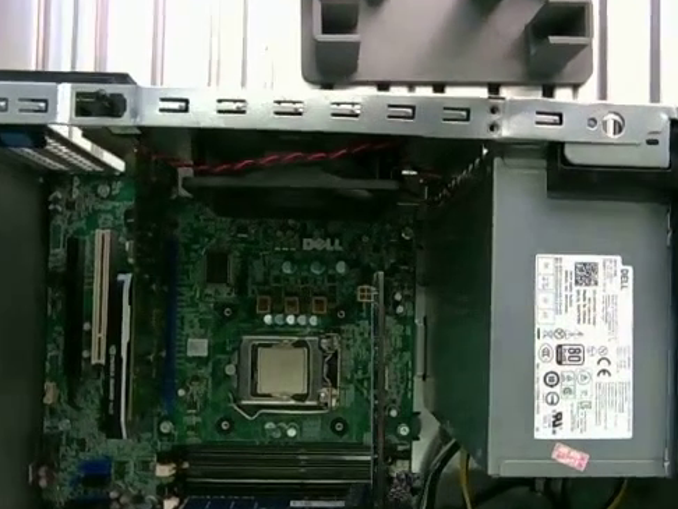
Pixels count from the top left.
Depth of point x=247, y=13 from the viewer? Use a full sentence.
From the lens, point x=247, y=13 is about 39.8 cm away.
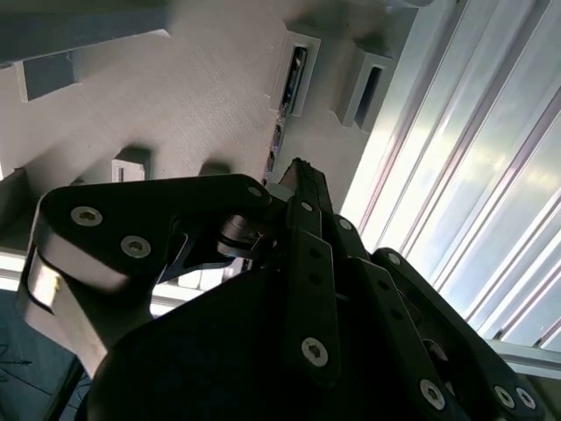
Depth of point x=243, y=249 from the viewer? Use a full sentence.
From the lens, point x=243, y=249 is about 11.2 cm away.
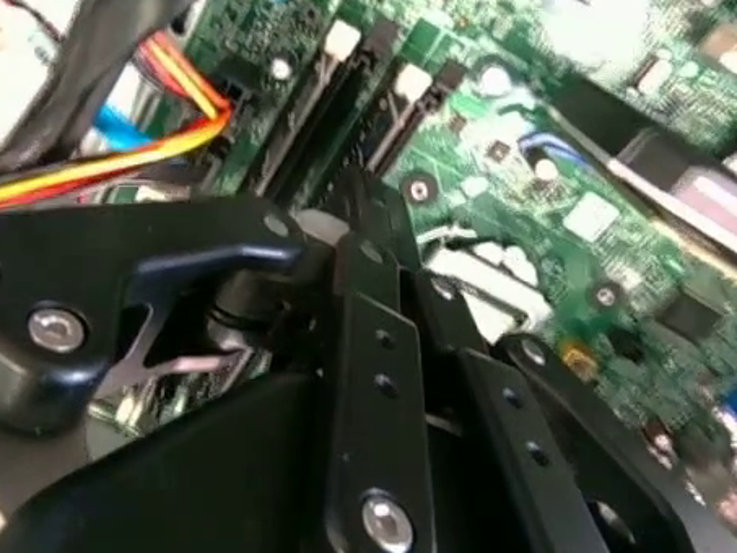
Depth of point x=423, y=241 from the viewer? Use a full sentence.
From the lens, point x=423, y=241 is about 20.6 cm away.
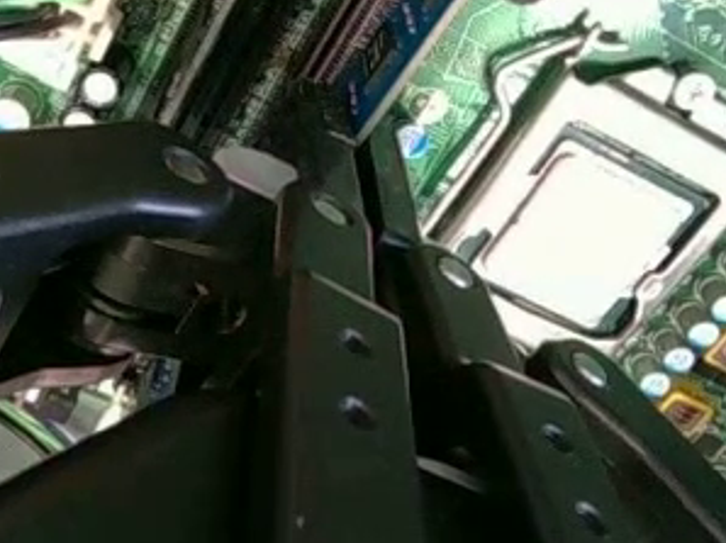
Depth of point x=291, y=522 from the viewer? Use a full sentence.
From the lens, point x=291, y=522 is about 7.2 cm away.
